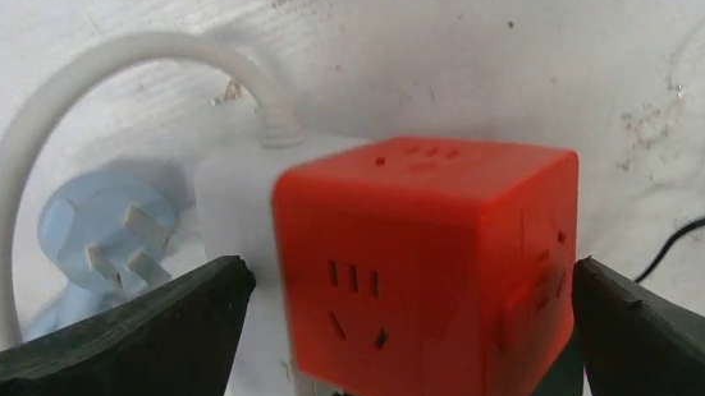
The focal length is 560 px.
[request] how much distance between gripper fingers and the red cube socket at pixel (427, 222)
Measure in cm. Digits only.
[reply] 3.7
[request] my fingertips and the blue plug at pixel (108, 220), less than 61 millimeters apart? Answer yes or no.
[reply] No.
